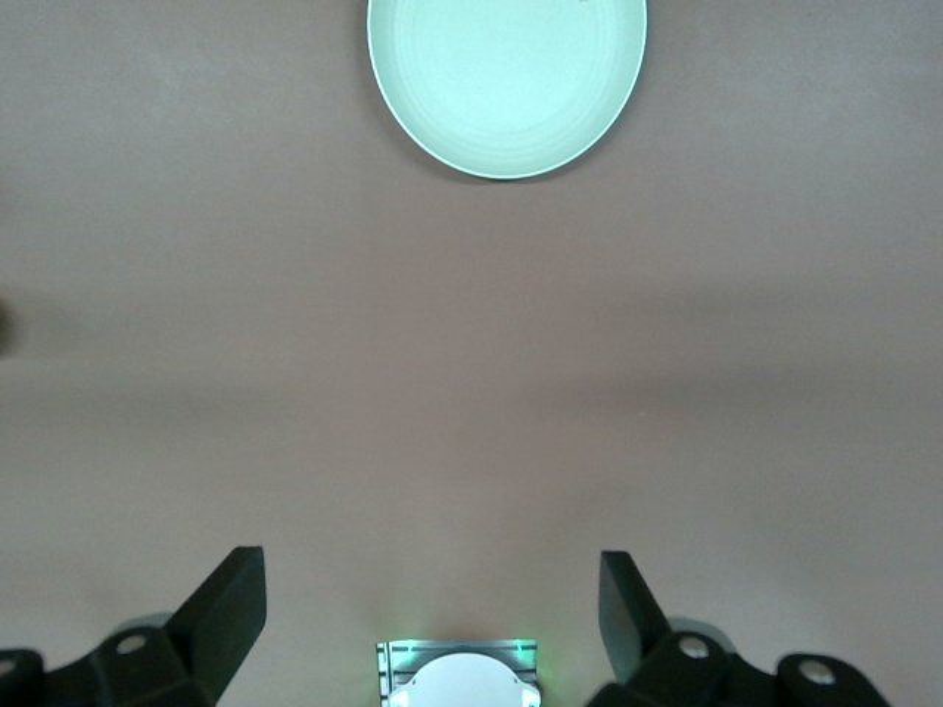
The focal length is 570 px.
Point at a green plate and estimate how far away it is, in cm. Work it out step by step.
Pixel: (506, 83)
Edges: (379, 90), (632, 90)
Span in the image = 632 - 379 = 253 px
Actual span: about 20.9 cm
Depth = focal length * actual span / span in the image = 570 * 20.9 / 253 = 47.1 cm
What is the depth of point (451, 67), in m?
0.478
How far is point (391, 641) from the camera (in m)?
0.686
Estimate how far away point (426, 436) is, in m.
0.596
